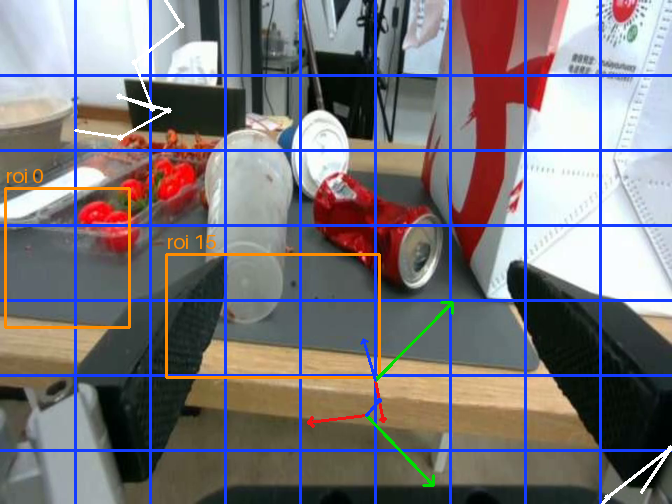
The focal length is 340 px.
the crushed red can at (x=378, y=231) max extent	0.14 m
